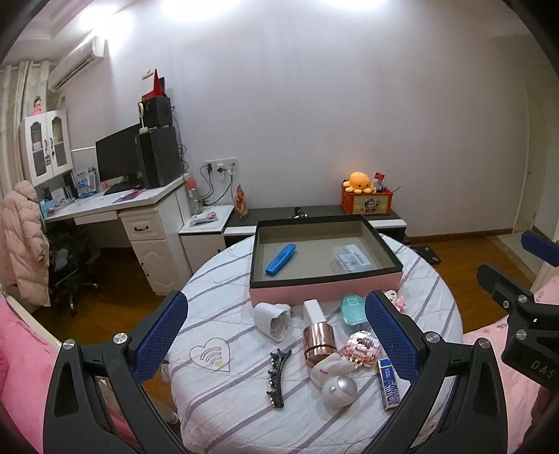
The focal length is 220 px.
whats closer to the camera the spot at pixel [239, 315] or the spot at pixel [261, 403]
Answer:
The spot at pixel [261, 403]
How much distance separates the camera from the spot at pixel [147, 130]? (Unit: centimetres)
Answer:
Approximately 104.5 cm
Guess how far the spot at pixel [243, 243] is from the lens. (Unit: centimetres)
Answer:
Approximately 57.0 cm
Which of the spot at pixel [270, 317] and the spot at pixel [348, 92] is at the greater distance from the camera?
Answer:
The spot at pixel [348, 92]
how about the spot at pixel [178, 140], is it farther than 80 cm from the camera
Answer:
Yes
